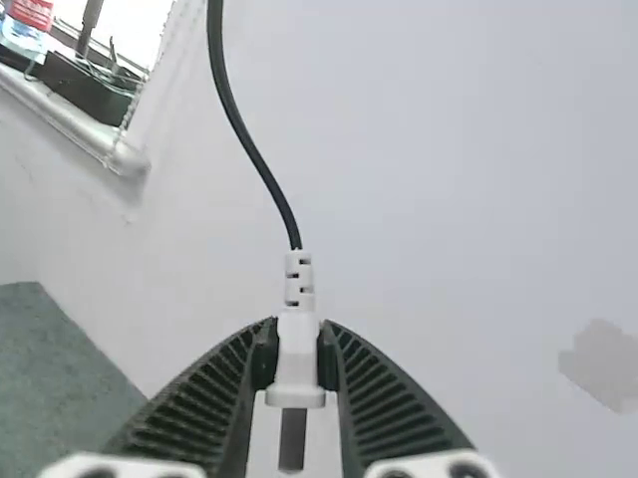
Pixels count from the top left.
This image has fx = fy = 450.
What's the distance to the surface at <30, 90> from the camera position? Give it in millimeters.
~683 millimeters

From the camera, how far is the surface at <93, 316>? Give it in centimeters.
~66.3 centimeters

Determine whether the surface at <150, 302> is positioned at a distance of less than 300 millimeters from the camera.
No

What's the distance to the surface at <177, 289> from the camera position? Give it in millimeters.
~589 millimeters

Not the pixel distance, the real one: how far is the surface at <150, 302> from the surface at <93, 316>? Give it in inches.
~4.7 inches

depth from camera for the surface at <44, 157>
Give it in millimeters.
~705 millimeters

